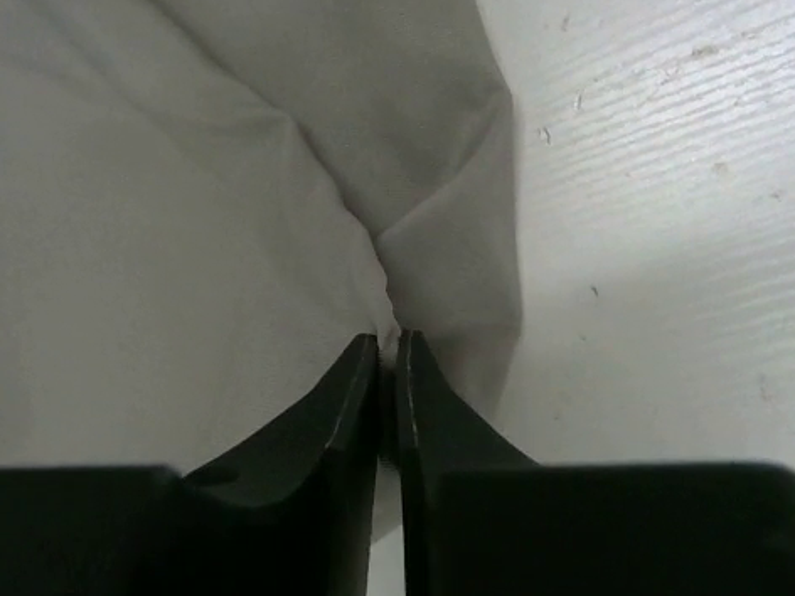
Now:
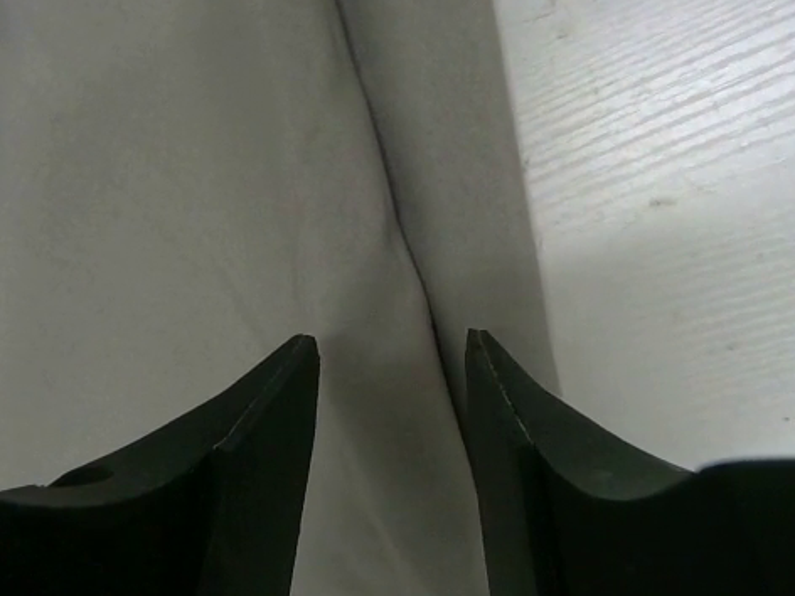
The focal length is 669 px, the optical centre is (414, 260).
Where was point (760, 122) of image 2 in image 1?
out of view
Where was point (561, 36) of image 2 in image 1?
out of view
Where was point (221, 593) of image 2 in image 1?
on the gripper
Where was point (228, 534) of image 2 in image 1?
on the gripper
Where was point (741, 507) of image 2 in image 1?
on the gripper
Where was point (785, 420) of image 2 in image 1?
out of view
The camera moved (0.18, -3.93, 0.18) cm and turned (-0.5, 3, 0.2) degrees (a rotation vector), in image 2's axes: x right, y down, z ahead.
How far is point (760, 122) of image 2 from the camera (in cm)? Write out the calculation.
In image 1: out of view, so can't triangulate
Depth ≈ 15.9 cm
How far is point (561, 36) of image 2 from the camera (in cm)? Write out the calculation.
In image 1: out of view, so can't triangulate
Depth ≈ 16.9 cm
